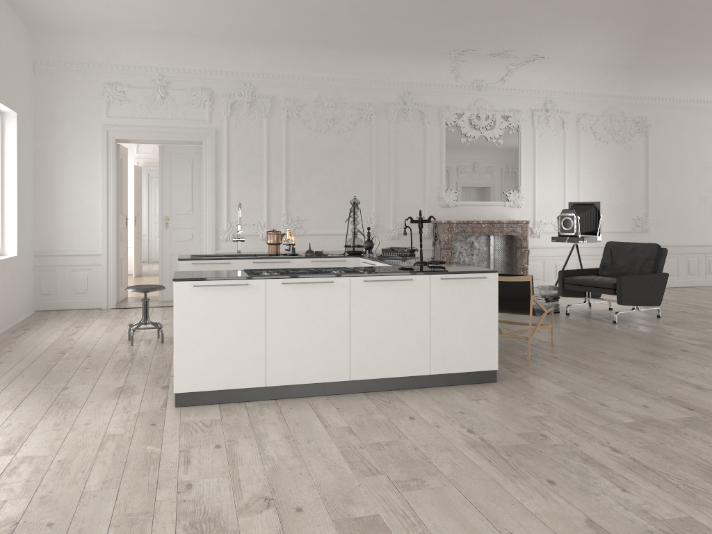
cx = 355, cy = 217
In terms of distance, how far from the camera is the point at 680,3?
285 inches

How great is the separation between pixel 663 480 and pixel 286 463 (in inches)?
75.2

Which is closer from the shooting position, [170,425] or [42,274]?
[170,425]

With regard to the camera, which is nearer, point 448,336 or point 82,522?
point 82,522

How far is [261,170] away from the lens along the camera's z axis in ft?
30.5

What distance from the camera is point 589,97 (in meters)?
10.8

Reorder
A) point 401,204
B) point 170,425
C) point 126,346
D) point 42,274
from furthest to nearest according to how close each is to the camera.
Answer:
point 401,204, point 42,274, point 126,346, point 170,425

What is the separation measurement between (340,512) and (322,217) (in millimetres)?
6963

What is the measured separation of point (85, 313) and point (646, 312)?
7620mm

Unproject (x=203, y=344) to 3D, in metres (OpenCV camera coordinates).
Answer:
(-1.06, 0.88, 4.26)

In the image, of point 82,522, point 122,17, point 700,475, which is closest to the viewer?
point 82,522

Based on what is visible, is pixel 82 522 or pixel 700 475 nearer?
pixel 82 522

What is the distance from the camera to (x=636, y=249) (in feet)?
26.6

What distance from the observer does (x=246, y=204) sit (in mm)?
9243

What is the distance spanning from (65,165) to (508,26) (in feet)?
20.9

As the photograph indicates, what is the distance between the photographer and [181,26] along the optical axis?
319 inches

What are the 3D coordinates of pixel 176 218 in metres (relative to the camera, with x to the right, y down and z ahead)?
(-2.78, 0.01, 9.52)

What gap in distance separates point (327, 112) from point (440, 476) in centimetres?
715

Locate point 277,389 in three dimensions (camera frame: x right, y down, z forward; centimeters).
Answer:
(-56, 123, 440)

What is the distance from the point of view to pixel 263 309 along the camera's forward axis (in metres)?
4.36

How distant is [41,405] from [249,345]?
150 centimetres

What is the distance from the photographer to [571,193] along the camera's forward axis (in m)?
10.7

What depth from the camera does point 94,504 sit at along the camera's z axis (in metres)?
2.80
